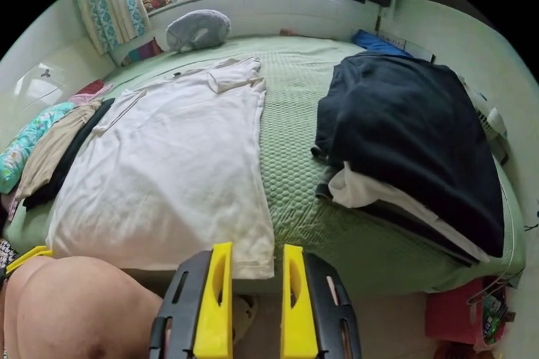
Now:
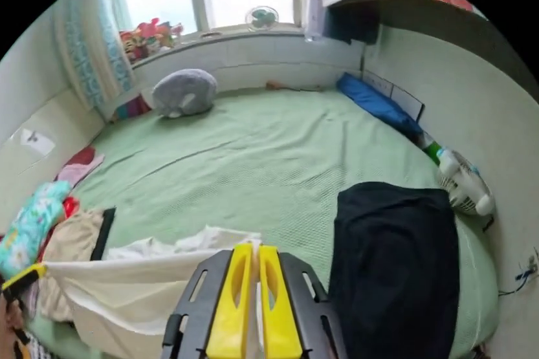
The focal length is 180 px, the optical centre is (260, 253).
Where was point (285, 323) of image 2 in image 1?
moved
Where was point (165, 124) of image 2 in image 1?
[176, 56]
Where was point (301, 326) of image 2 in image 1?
moved
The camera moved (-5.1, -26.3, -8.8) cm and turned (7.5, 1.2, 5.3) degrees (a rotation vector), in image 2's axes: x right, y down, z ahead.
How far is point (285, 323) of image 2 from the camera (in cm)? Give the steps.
In image 1: it moved, so can't triangulate
Estimated depth ≈ 7.1 cm
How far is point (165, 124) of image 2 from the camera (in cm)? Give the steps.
In image 1: (176, 56)
Lens distortion: too large to triangulate
Estimated depth ≈ 80.5 cm
